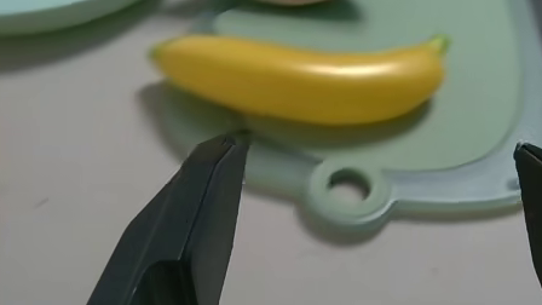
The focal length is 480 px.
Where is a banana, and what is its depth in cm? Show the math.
Pixel: (301, 76)
Opposite edges: (168, 80), (442, 81)
Size in the image = √((442 − 168)² + (81 − 80)²) = 274 px
Physical size ≈ 13.0 cm
Distance from the camera = focal length × physical size ÷ size in the image = 480 × 13.0 ÷ 274 = 22.8 cm
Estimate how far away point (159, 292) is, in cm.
8.0
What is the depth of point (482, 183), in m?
0.209
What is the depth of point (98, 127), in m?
0.233
